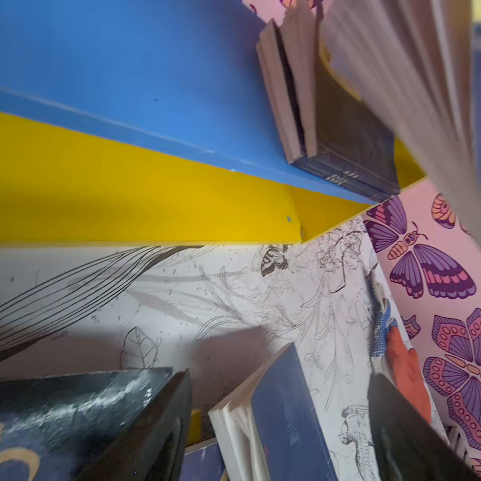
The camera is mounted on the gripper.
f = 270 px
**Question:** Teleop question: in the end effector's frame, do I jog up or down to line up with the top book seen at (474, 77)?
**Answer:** Up.

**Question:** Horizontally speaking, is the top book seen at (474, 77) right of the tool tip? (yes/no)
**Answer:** Yes.

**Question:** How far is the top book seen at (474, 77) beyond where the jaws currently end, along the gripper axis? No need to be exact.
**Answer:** 2 in.

